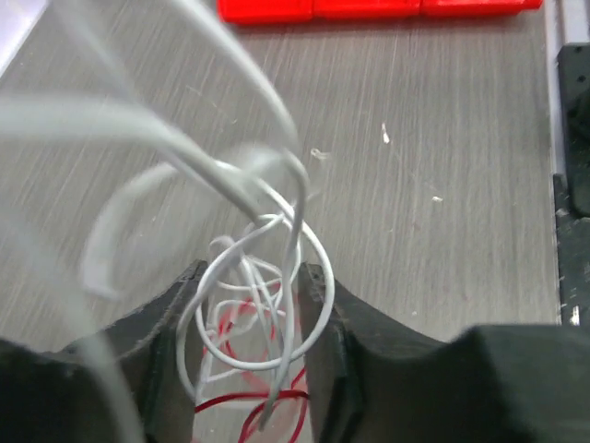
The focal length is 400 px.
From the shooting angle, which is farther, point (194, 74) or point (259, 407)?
point (194, 74)

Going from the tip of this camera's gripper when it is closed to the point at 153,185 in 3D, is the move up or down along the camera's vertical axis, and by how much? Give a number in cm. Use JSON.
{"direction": "up", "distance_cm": 5.8}

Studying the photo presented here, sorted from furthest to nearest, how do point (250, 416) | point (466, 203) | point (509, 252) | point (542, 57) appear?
point (542, 57), point (466, 203), point (509, 252), point (250, 416)

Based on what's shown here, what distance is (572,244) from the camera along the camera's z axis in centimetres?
34.7

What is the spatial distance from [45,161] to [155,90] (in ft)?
0.526

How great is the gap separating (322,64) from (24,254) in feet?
1.312

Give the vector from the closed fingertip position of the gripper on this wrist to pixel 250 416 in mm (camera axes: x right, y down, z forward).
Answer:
(-22, 136, 165)

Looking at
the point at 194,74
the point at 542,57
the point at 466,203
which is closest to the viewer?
the point at 466,203

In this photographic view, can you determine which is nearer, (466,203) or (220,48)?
(466,203)

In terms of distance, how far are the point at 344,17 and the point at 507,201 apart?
29.0 centimetres

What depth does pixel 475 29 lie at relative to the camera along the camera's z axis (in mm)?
470

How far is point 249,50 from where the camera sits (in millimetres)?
504

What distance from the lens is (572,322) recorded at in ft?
1.049

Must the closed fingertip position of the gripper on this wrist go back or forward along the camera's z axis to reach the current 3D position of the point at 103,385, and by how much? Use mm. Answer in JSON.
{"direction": "back", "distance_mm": 105}

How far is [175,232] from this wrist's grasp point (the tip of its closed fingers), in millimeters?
274

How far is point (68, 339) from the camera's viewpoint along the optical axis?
36.2 cm

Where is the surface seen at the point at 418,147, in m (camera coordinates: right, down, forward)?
(0.123, -0.074, 0.409)

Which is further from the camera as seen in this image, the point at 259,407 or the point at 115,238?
the point at 115,238

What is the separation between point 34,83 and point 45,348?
15.17 inches

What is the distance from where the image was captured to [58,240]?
41.3 cm

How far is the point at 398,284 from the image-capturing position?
349 millimetres

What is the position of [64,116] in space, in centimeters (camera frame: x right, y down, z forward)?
(-30.1, -13.7, 49.7)

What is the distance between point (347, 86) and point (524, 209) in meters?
0.222

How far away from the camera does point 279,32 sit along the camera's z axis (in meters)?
0.512

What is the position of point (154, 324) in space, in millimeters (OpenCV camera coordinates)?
(-31, 22, 85)

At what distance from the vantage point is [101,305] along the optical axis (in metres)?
0.373

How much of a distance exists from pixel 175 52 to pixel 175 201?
0.235 meters
